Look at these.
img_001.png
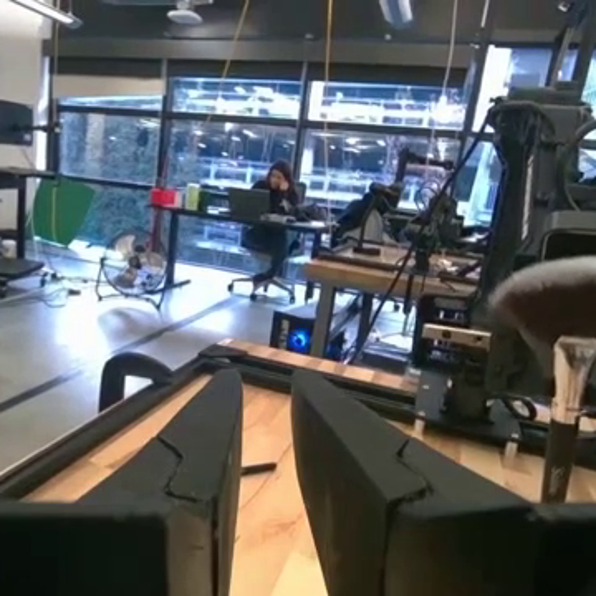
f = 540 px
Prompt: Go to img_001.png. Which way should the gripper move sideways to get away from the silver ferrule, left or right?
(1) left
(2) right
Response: (1) left

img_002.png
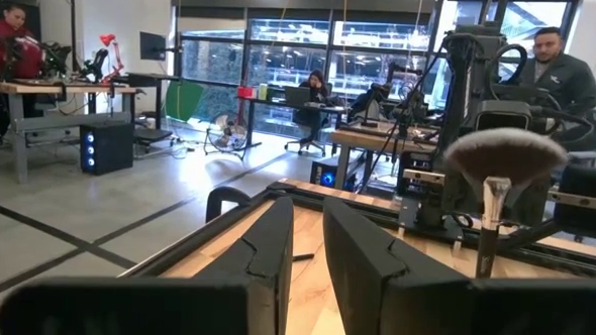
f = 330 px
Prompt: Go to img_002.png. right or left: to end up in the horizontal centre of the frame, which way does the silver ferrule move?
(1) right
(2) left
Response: (2) left

